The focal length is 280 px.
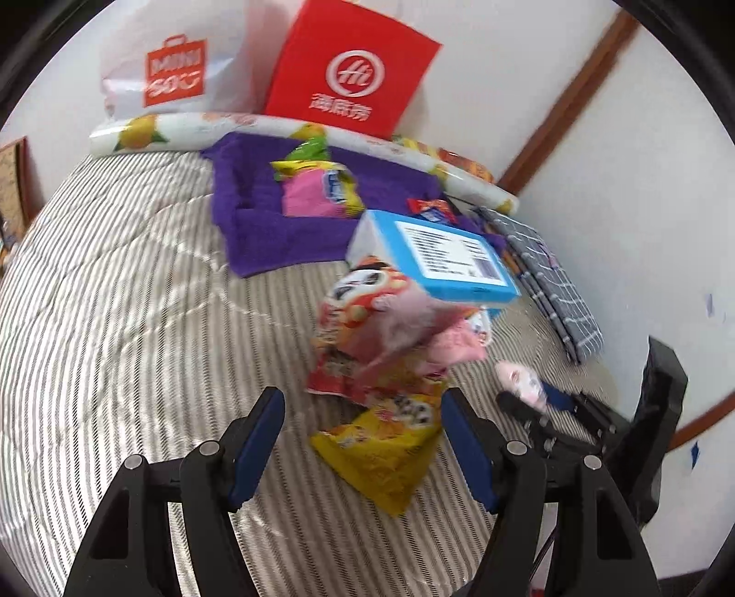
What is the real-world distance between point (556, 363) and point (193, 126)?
576 millimetres

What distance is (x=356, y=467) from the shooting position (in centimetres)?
14.4

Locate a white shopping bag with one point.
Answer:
(175, 60)

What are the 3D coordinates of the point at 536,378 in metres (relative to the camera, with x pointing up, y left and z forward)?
(-0.055, -0.162, 0.222)

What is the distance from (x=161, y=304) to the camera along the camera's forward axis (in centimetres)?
16.3

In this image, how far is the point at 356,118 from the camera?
1.229 ft

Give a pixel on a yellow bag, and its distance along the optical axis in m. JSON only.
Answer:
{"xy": [391, 455], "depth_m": 0.142}

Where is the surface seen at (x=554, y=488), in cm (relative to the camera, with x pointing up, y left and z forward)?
(-4.9, -5.6, 5.7)

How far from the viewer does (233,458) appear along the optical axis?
68mm

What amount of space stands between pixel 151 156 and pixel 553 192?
0.895 meters

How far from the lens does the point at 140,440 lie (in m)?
0.109

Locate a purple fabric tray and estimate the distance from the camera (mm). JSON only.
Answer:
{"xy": [257, 221], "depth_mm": 196}

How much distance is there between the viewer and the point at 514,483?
0.189 feet

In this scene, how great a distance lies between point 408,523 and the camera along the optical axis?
0.466ft

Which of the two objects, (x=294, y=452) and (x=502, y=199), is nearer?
(x=294, y=452)

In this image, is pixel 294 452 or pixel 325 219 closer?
pixel 294 452

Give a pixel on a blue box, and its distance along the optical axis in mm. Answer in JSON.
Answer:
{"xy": [441, 257], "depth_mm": 221}

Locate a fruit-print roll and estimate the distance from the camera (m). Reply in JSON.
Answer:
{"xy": [193, 129], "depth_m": 0.252}

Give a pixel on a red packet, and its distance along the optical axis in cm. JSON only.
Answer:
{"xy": [354, 331], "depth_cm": 15.8}

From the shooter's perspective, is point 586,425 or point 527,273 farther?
point 527,273

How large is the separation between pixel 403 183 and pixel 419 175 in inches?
1.51

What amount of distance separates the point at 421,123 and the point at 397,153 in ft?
0.714

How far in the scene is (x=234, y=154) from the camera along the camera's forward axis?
0.239m
